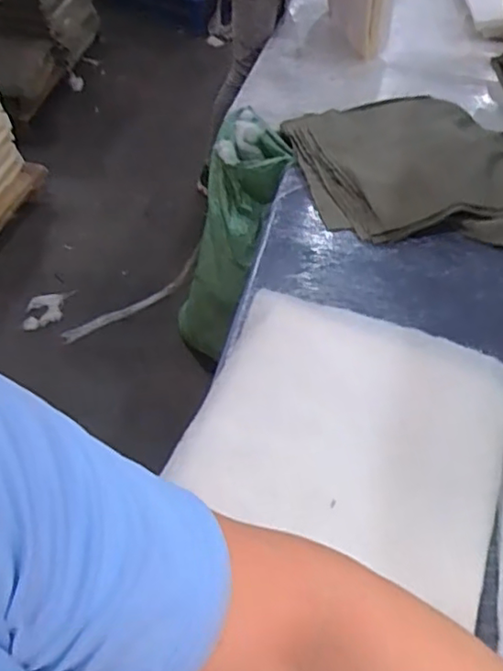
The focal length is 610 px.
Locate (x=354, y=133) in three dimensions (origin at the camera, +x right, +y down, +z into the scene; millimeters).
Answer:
(239, -471, 1377)

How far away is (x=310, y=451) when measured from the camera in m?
0.890

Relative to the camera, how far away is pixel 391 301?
115.0 cm

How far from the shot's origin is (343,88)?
1660 mm

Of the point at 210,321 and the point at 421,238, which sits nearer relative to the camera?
the point at 421,238

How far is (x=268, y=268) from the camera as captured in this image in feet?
3.894

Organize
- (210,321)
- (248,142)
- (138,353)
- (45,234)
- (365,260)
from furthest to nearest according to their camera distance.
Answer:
(45,234)
(138,353)
(210,321)
(248,142)
(365,260)

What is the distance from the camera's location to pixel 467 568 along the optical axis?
80.8 cm

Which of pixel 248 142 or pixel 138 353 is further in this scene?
pixel 138 353

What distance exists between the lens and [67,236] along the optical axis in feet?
6.996

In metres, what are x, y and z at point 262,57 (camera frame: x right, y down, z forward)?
(0.033, -0.854, 1.808)

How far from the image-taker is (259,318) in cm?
98.6

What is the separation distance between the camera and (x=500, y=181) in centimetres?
134.3

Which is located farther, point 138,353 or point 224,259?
point 138,353

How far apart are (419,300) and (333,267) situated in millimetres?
176

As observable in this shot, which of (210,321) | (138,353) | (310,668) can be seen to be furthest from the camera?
(138,353)

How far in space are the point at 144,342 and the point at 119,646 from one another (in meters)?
1.609

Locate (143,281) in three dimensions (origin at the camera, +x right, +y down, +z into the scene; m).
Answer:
(-0.356, -0.178, 2.014)

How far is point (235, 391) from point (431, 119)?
2.912ft

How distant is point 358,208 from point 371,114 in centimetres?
36.4

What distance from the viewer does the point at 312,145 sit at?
4.601ft

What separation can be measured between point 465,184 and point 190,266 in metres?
0.934

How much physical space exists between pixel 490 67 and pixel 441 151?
2.299ft
